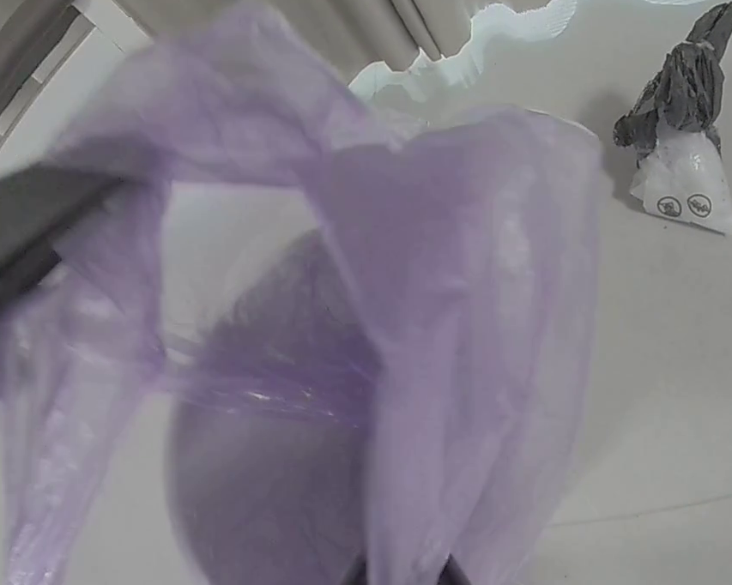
which one is more distant pixel (309, 8) or pixel (643, 139)
Return JSON. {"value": "pixel (309, 8)"}
Pixel (86, 13) — depth, in cm? Return JSON. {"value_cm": 30.6}
Is pixel (143, 8) or is pixel (699, 466) the farther one from the camera? Return JSON. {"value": "pixel (143, 8)"}
distance from camera to pixel (672, 293), in cm? Return JSON. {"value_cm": 35.8}
